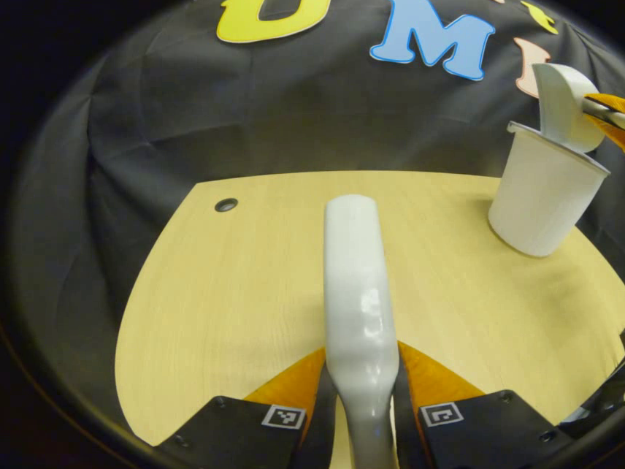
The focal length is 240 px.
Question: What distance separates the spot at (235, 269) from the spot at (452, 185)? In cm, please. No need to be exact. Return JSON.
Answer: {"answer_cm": 49}

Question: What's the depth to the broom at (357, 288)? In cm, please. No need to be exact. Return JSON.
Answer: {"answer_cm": 11}

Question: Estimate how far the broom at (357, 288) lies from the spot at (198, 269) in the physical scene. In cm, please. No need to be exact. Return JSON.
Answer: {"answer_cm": 26}

